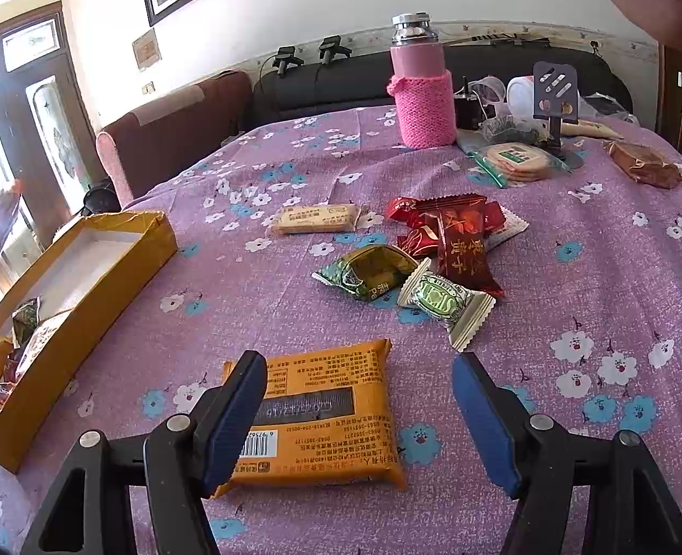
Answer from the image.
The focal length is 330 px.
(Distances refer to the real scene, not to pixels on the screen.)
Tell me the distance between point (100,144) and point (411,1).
159.1 cm
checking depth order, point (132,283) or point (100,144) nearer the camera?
point (132,283)
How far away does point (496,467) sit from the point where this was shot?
6.8 cm
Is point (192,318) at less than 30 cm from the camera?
yep
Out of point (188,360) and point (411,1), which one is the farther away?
point (411,1)
